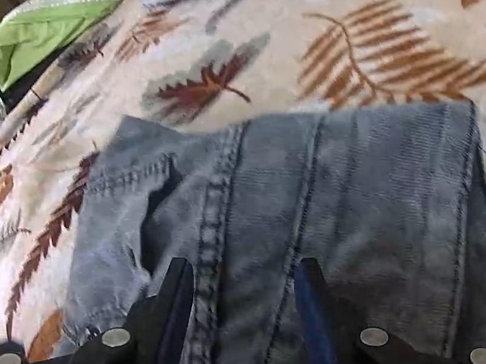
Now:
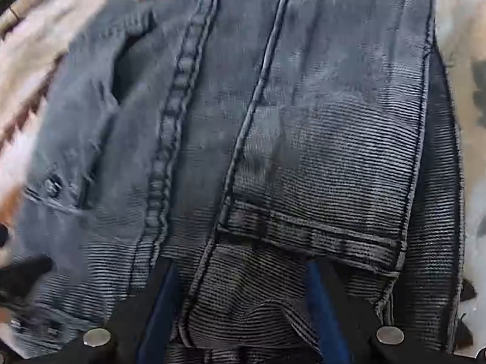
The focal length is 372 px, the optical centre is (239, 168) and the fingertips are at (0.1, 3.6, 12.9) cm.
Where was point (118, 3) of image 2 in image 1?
[136, 131]
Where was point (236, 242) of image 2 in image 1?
out of view
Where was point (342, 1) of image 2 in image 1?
[375, 143]
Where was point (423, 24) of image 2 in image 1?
[461, 161]
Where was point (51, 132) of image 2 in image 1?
[84, 282]
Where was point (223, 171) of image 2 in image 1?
[259, 346]
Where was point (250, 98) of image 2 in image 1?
[282, 269]
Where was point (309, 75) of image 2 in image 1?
[342, 241]
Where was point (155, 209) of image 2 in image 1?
out of view
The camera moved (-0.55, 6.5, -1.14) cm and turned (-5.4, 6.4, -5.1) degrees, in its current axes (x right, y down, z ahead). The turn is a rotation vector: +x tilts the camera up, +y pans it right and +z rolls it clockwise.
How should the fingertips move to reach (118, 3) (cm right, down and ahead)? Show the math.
Same point in image 1: (136, 131)
Lens distortion: too large to triangulate
Depth by eye: about 26.6 cm
Right of the camera: about -9.7 cm
Down from the camera: about -13.3 cm
Offset = (right, down, depth) - fingertips = (-9.7, -13.3, 26.6) - (0.1, 3.6, 12.9) = (-9.8, -16.9, 13.7) cm
Would closing now pinch that exact spot? no
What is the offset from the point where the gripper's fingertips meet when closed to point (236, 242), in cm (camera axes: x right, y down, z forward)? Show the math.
Same point in image 1: out of view, so can't triangulate
Depth by eye: about 12.4 cm
Right of the camera = (x - centre x) * depth / focal length = (236 - 239) * 12.4 / 372 = -0.1 cm
Down from the camera = (y - centre y) * depth / focal length = (242 - 168) * 12.4 / 372 = 2.5 cm
Offset = (right, down, depth) - fingertips = (-0.1, 2.5, 12.4) - (0.1, 3.6, 12.9) = (-0.2, -1.1, -0.5) cm
Would closing now pinch that exact spot? maybe
